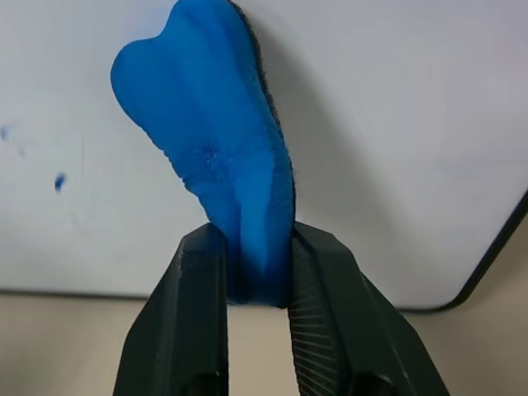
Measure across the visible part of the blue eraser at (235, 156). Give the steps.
True size: about 5.5 cm
Opposite edges: (163, 28), (290, 254)
Size in the image = sqrt((290 - 163)^2 + (254 - 28)^2) = 259 px
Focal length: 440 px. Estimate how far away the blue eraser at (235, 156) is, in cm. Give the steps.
Depth = focal length * true size / size in the image = 440 * 5.5 / 259 = 9.3 cm
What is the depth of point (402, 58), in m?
0.098
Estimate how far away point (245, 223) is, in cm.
8.9
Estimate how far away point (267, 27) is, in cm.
9.5
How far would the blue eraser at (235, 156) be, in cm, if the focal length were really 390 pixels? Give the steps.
Depth = focal length * true size / size in the image = 390 * 5.5 / 259 = 8.3 cm
